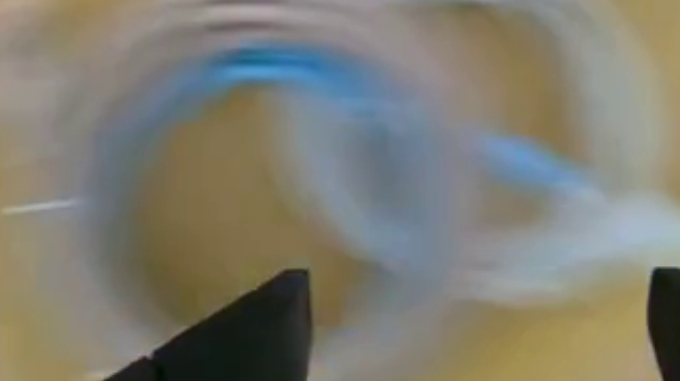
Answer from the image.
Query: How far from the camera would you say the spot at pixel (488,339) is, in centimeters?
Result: The spot at pixel (488,339) sits about 25.2 centimeters away.
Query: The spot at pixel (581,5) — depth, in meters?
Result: The spot at pixel (581,5) sits about 0.248 meters away.
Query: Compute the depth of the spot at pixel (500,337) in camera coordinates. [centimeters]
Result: That's 25.3 centimeters.
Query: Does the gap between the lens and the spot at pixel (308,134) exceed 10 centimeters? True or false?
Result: true
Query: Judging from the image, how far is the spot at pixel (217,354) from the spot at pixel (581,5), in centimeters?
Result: Around 21.8 centimeters.
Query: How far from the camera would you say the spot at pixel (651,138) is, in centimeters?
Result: Somewhere near 25.9 centimeters.
